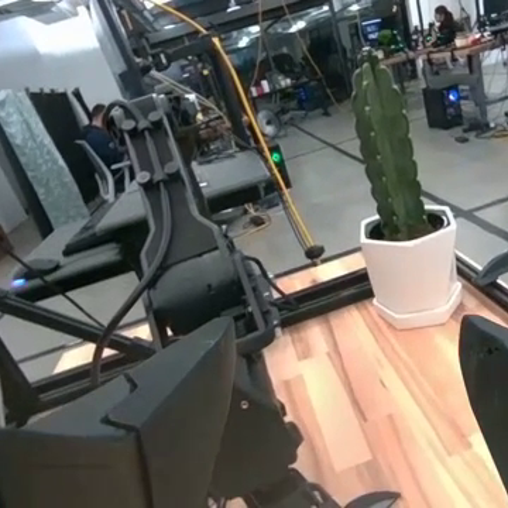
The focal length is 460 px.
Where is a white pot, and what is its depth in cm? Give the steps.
Position in the image: (412, 270)
Opposite edges: (368, 273), (455, 262)
Size in pixels = sqrt((455 - 368)**2 + (273 - 262)**2) = 88 px
Real size ~ 11.9 cm
Distance = focal length * real size / size in pixels = 460 * 11.9 / 88 = 62.2 cm
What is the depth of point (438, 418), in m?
0.495
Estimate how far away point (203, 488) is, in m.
0.084
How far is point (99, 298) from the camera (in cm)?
332.3
